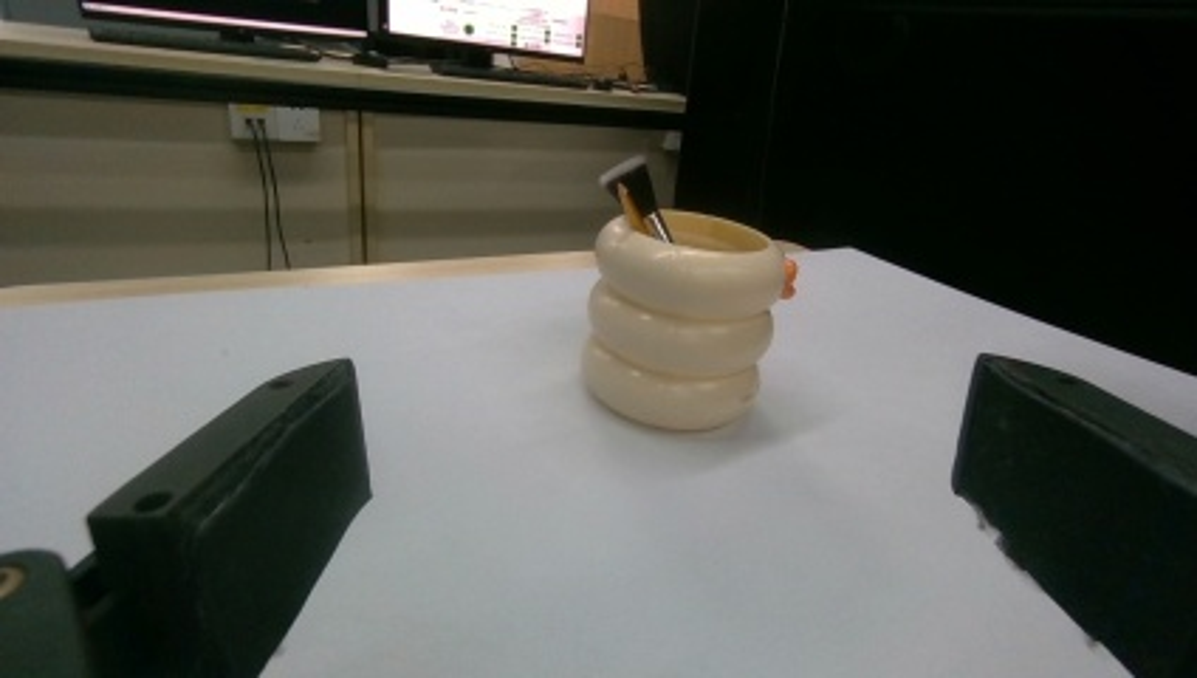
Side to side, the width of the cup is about 9.7 cm.
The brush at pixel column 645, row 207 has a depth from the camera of 32.7 cm.
